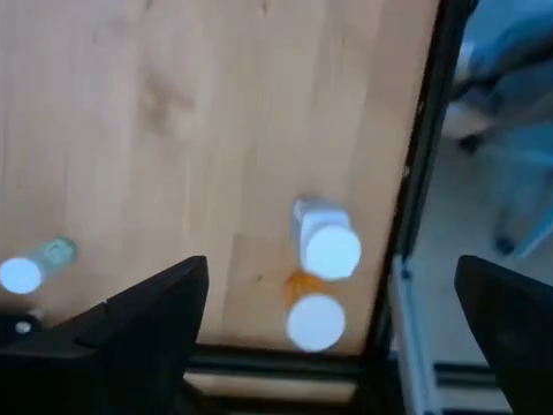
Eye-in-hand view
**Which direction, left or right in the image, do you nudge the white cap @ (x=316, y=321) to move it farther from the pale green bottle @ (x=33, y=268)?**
right

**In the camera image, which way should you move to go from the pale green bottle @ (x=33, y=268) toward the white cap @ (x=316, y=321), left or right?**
right

